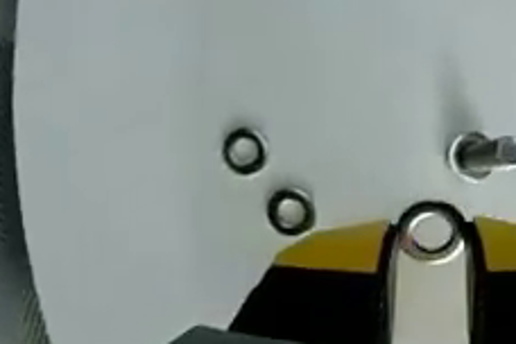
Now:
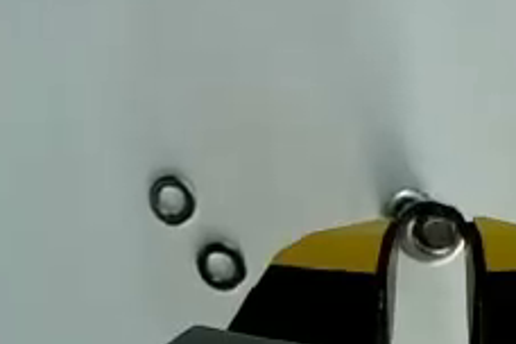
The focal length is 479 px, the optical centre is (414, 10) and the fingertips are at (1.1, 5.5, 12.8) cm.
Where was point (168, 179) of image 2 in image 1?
[241, 132]
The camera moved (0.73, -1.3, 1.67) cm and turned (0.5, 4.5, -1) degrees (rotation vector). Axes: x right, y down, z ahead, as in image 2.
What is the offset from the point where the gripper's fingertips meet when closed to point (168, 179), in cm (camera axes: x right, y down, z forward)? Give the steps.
In image 1: (241, 132)
Lens distortion: too large to triangulate
Depth ≈ 15.3 cm
Right of the camera ≈ -9.1 cm
Down from the camera ≈ 6.3 cm
Offset = (right, down, depth) - fingertips = (-9.1, 6.3, 15.3) - (1.1, 5.5, 12.8) = (-10.2, 0.8, 2.5) cm
Between the fingers? no
